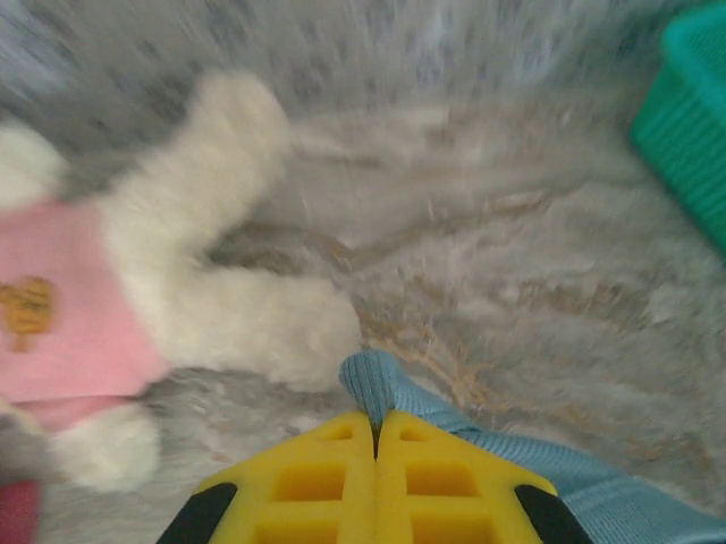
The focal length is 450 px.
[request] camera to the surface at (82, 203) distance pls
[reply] 264 millimetres
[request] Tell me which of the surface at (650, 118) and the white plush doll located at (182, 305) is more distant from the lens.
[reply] the surface at (650, 118)
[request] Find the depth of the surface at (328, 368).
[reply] 245 millimetres
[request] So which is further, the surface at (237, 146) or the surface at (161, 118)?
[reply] the surface at (161, 118)
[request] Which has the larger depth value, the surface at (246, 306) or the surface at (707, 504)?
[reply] the surface at (707, 504)
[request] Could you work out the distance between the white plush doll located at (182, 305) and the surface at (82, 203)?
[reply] 88 millimetres
